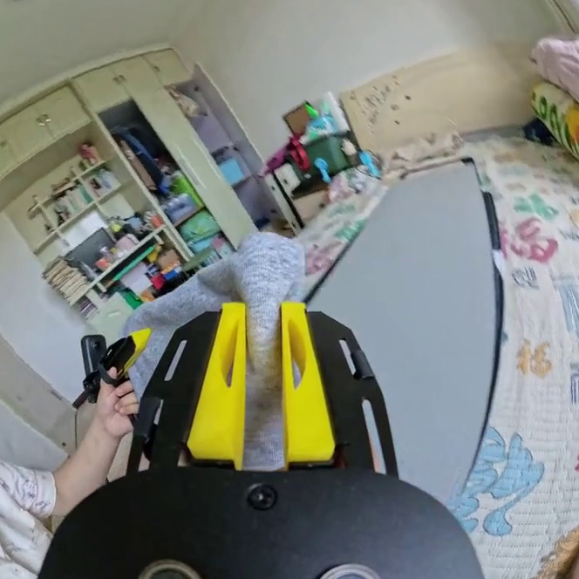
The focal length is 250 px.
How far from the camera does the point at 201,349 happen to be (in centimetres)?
8.6

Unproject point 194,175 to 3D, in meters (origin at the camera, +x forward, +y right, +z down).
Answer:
(2.482, -1.027, -1.287)

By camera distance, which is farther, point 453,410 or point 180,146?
point 180,146

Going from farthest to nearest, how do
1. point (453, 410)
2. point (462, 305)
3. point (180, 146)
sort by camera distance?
point (180, 146) > point (462, 305) > point (453, 410)

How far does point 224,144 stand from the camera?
285.1 centimetres

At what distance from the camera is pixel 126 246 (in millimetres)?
2163

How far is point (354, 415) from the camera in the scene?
6.7 centimetres

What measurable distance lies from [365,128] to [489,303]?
6.657ft

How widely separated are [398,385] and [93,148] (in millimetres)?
3426

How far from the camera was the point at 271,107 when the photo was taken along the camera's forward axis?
2240mm

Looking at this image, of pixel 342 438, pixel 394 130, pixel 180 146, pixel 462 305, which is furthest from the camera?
pixel 180 146

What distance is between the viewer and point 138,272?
8.028 ft

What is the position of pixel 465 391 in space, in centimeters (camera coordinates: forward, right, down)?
(29.9, 26.8, 14.4)

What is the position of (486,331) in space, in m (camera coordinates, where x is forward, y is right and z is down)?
(0.356, 0.349, 0.066)

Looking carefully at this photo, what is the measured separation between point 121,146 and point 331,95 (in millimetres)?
2132

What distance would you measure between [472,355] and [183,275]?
101.10 inches

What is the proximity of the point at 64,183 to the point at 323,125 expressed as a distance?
2.792 meters

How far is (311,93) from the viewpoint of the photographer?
77.12 inches

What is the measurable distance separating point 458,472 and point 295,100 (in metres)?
2.817

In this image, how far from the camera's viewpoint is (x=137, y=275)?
2445 millimetres

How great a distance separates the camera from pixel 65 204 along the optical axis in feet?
6.331

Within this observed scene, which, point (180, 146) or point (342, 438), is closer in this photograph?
point (342, 438)
